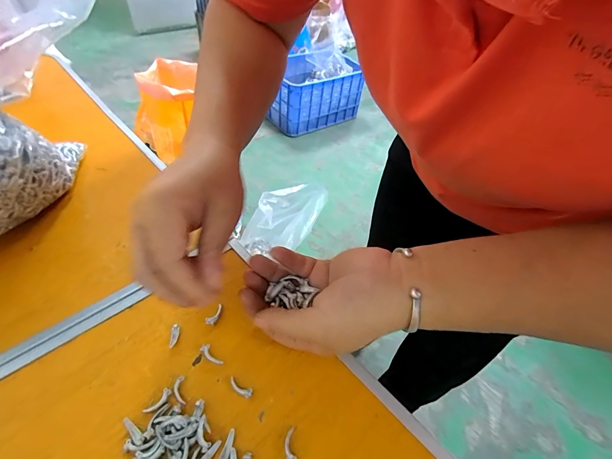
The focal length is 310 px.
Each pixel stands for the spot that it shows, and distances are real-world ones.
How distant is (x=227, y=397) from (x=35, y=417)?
0.412 feet

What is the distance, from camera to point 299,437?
0.212m

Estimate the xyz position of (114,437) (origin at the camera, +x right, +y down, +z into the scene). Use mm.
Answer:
(-126, 137, 206)

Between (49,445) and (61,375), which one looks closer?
(49,445)

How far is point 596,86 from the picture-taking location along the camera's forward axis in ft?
0.428

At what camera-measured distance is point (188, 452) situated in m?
0.200

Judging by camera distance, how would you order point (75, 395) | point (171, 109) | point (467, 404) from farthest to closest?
point (467, 404)
point (171, 109)
point (75, 395)

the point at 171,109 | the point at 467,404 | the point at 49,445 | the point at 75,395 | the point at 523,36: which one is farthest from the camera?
the point at 467,404

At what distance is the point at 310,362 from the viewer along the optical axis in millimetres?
245

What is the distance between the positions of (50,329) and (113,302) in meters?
0.045

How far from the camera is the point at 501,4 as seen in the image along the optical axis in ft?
0.400

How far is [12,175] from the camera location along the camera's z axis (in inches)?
10.47

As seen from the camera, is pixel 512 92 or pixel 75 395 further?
pixel 75 395

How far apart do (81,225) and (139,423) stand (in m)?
0.215

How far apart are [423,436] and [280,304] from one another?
133 mm

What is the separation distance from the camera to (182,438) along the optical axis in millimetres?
203

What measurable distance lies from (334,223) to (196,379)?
107.9 centimetres

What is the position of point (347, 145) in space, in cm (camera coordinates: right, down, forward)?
(22.2, -45.1, 167.0)

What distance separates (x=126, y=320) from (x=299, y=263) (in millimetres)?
152

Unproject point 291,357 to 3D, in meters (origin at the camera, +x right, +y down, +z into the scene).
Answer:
(-0.012, 0.101, 0.247)

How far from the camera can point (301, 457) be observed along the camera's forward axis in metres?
0.205

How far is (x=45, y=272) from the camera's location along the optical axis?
0.287 m

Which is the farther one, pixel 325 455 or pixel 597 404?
pixel 597 404
